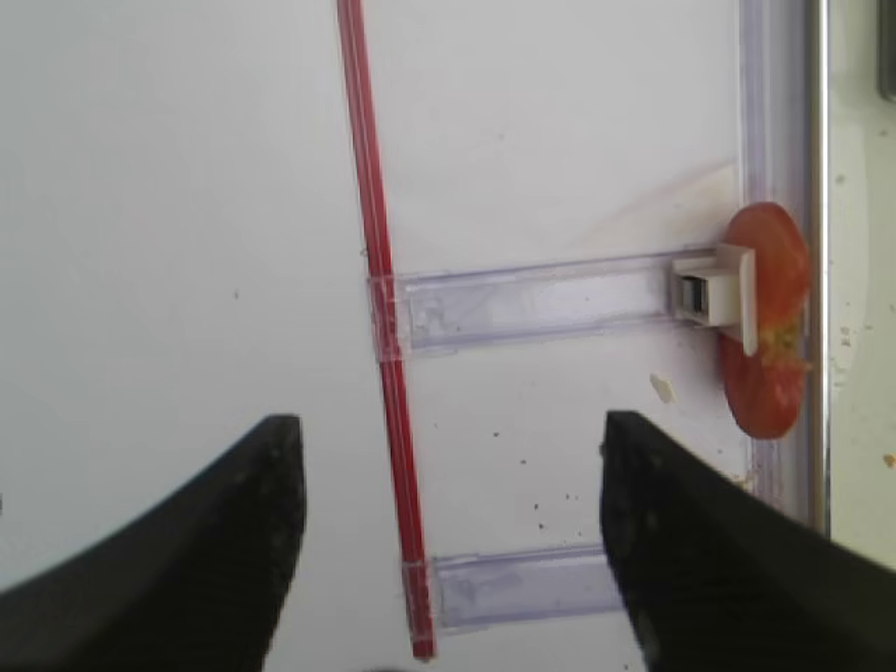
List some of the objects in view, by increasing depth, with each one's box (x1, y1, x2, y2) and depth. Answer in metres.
- red tomato: [720, 203, 811, 440]; 0.262 m
- white plastic block: [671, 244, 757, 356]; 0.263 m
- clear plastic strip: [738, 0, 812, 521]; 0.288 m
- clear plastic strip: [371, 251, 715, 361]; 0.311 m
- clear plastic strip: [430, 545, 622, 633]; 0.336 m
- red strip: [337, 0, 435, 661]; 0.337 m

